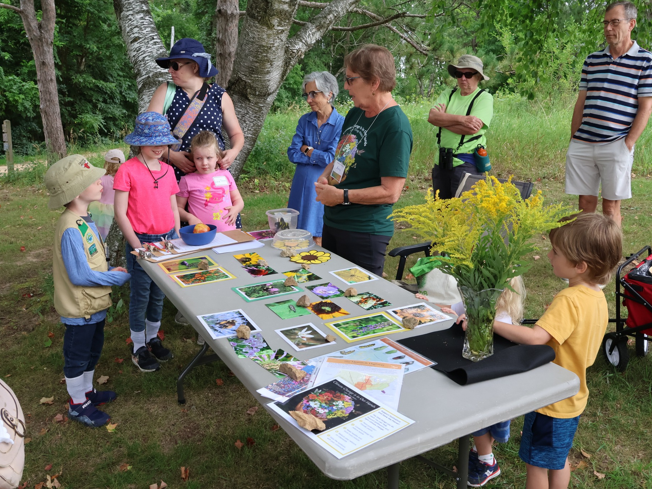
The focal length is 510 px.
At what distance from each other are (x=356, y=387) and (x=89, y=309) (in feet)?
5.89

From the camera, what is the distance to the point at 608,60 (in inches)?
171

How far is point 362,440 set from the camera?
1338 millimetres

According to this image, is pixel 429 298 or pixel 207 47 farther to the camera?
pixel 207 47

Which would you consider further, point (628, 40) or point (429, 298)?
point (628, 40)

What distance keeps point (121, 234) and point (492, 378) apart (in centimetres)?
382

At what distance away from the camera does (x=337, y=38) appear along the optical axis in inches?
804

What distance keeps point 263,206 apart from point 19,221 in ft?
12.1

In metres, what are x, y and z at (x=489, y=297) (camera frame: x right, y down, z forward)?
(0.53, 0.17, 1.64)

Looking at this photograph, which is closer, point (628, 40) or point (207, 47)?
point (628, 40)

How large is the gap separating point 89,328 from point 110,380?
0.80m

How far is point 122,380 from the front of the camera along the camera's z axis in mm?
3401

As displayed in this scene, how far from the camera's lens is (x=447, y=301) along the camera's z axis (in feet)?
10.1

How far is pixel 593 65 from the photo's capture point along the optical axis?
4.46 m

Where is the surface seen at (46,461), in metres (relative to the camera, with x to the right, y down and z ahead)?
(-1.49, 1.16, 2.69)

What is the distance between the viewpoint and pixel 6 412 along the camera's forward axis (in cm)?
158

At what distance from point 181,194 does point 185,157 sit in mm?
260

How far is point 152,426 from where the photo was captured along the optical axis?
2970mm

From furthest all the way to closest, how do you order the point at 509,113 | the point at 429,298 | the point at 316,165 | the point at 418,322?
1. the point at 509,113
2. the point at 316,165
3. the point at 429,298
4. the point at 418,322

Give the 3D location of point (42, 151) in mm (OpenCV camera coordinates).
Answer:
(-7883, -2576, 13997)

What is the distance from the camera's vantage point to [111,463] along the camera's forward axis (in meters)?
2.68

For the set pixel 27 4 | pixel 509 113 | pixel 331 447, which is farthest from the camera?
pixel 509 113

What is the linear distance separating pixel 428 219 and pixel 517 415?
2.12 ft
